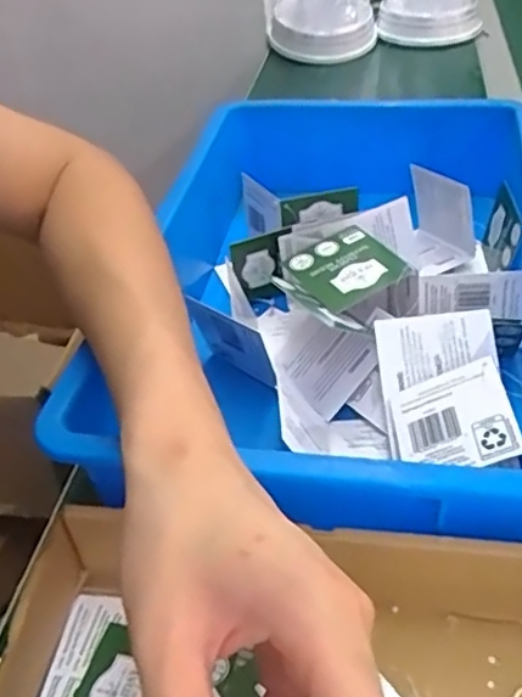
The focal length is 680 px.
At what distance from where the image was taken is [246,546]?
0.710 ft

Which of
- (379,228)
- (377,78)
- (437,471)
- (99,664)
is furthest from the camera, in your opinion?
(377,78)

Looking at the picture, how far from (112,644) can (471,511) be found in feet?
0.606

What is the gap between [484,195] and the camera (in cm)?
61.3

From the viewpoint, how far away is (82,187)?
0.386 m

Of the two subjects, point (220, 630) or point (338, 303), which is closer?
point (220, 630)

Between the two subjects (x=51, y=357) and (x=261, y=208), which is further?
(x=51, y=357)

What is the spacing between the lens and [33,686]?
325mm

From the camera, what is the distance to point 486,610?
0.329 meters

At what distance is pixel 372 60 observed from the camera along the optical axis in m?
0.941

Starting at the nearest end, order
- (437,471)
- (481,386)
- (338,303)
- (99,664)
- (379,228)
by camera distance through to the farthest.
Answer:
(437,471) < (99,664) < (481,386) < (338,303) < (379,228)

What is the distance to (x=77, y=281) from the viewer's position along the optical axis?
1.147 ft

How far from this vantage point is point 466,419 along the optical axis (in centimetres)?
36.3

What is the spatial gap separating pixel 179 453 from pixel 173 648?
0.065 m

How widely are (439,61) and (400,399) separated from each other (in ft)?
2.242

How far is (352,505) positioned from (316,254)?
0.204 m

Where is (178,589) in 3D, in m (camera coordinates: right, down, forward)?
(-0.025, 0.074, 0.215)

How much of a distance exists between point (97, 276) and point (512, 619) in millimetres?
260

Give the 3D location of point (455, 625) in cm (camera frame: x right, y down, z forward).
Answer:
(9.4, 13.4, 33.3)

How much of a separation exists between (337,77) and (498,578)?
0.780m

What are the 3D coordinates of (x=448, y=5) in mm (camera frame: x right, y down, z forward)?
(270, -494, 946)

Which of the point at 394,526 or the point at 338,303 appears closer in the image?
the point at 394,526

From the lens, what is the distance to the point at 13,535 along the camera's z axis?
0.959m
